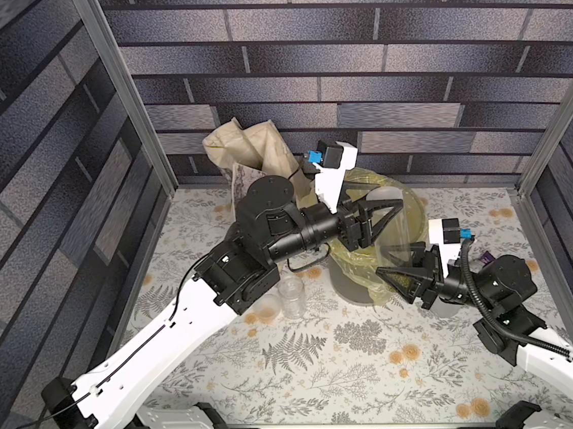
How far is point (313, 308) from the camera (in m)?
0.958
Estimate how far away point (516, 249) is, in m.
1.078
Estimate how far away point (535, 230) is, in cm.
118.0
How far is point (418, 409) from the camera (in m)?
0.808
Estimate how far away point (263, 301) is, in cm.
97.7
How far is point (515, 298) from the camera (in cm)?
52.8
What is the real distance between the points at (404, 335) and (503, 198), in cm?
60.1
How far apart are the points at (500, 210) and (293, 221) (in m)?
0.921
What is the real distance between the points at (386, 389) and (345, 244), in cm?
47.7
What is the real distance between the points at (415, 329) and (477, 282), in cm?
38.3
